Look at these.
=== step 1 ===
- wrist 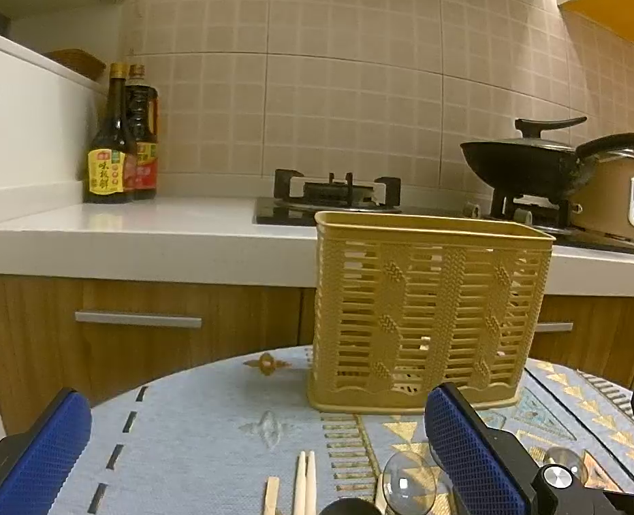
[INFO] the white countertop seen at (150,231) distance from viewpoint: 39.2 centimetres
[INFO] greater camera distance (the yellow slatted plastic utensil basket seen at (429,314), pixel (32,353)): pixel (32,353)
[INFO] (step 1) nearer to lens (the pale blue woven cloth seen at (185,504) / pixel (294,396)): the pale blue woven cloth seen at (185,504)
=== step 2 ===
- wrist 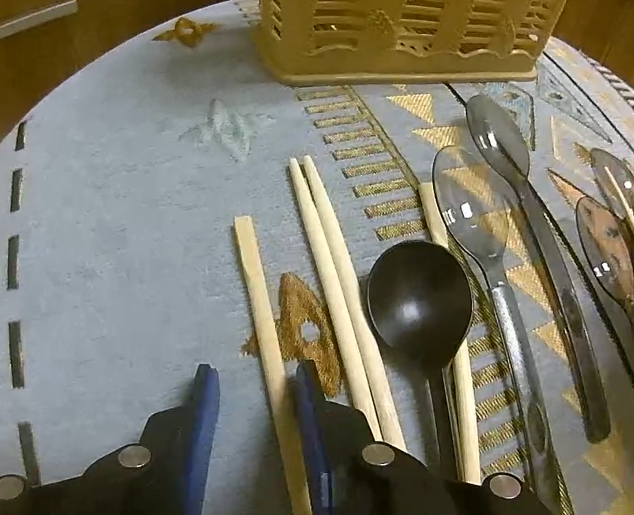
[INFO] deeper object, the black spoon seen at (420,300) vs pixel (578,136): pixel (578,136)
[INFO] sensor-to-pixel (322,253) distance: 15.1 centimetres
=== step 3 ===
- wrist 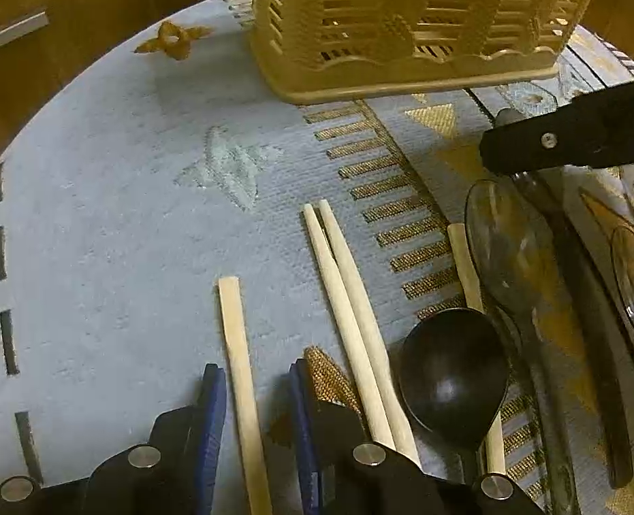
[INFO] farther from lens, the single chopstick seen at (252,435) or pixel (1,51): pixel (1,51)
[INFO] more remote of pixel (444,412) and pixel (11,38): pixel (11,38)
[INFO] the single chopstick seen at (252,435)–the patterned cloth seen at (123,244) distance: 8.3 centimetres
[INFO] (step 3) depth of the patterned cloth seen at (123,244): 14.3 centimetres
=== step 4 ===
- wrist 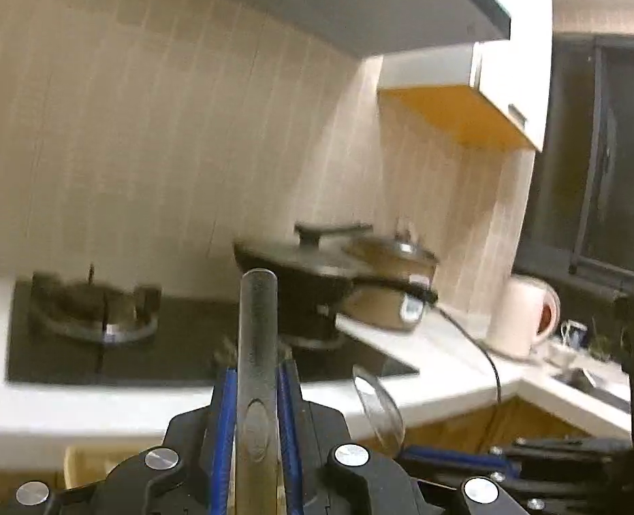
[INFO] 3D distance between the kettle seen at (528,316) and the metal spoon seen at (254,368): 120.1 centimetres
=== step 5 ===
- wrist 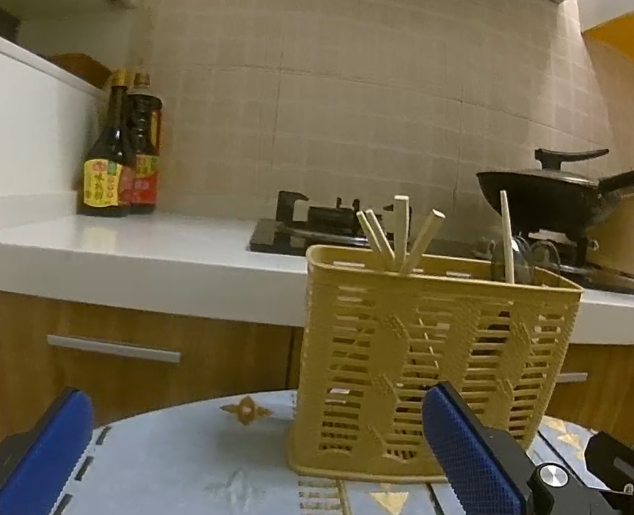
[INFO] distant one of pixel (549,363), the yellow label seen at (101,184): the yellow label seen at (101,184)
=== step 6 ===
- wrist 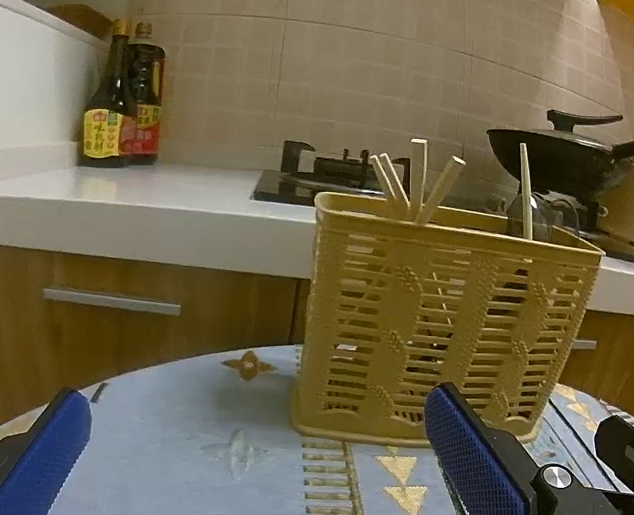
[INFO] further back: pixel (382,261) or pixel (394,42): pixel (394,42)
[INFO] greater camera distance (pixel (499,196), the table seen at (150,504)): pixel (499,196)
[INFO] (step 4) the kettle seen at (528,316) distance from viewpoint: 112.2 centimetres
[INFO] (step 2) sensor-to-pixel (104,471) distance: 6.7 centimetres
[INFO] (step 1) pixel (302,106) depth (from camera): 95.1 centimetres
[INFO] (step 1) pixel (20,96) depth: 45.3 centimetres
